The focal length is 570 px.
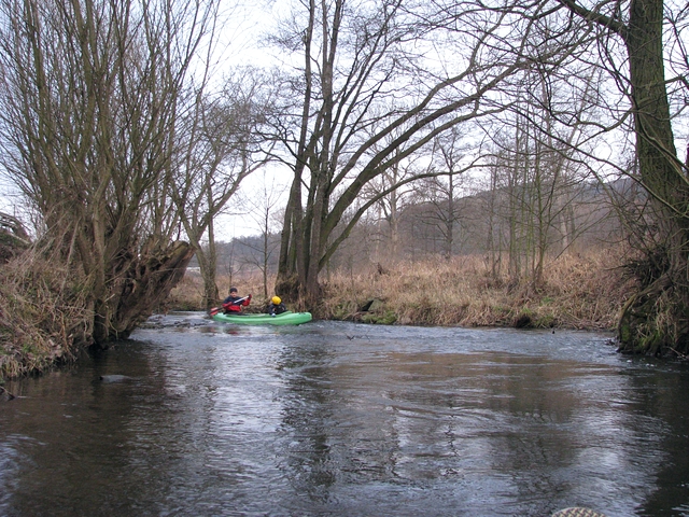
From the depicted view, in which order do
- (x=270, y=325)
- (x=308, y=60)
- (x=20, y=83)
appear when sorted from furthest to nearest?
(x=308, y=60) > (x=270, y=325) > (x=20, y=83)

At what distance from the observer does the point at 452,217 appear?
29203 mm

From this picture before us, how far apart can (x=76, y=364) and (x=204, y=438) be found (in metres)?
4.86

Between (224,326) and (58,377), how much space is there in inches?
341

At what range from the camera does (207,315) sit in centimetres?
2131

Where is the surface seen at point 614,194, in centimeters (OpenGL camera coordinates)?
(392, 93, -836)

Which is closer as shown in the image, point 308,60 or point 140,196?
point 140,196

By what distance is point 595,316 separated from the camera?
13.9 metres

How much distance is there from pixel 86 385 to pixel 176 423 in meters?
2.36

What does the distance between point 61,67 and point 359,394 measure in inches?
255

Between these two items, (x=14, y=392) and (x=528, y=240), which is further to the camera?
(x=528, y=240)

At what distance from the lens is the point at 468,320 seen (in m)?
15.3

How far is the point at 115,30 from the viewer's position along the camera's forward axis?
834 cm

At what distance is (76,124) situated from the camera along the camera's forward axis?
28.3 ft

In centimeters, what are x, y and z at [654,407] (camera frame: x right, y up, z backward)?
(303, -146, -563)

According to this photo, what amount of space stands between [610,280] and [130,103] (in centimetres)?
973

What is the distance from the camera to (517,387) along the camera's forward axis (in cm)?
673

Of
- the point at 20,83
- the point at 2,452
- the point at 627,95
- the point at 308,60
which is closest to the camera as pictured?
the point at 2,452

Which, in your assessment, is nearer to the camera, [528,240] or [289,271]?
[528,240]

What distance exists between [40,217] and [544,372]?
25.9 feet

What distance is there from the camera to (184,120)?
998cm

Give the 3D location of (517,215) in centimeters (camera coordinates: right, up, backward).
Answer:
(544, 134, -1811)

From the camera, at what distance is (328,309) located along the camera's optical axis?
19547 mm
